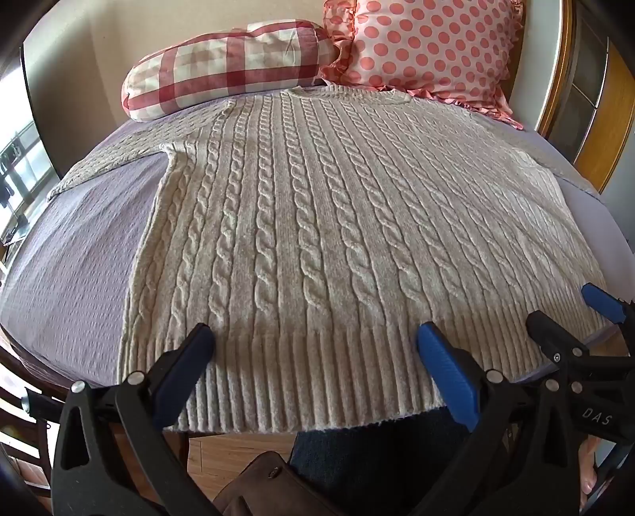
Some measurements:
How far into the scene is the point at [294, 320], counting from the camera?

0.114 metres.

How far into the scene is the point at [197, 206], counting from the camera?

0.165 metres.

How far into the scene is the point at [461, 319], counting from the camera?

0.112 metres.

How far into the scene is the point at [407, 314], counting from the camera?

0.115 metres.

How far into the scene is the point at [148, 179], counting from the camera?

0.200 metres.

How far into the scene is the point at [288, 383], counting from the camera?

0.096 metres.

